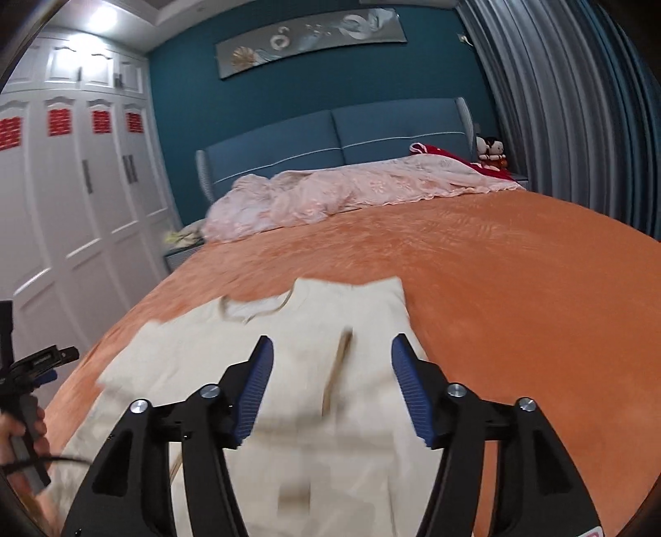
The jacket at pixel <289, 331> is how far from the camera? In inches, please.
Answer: 14.1 inches
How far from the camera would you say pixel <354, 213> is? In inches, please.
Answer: 42.7 inches
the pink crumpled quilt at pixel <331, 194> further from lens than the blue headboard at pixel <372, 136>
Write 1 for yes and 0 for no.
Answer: 0
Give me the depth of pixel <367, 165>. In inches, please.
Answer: 49.2 inches
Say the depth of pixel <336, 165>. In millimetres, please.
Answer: 1513 millimetres
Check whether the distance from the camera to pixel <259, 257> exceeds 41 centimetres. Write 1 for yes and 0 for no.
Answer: 1
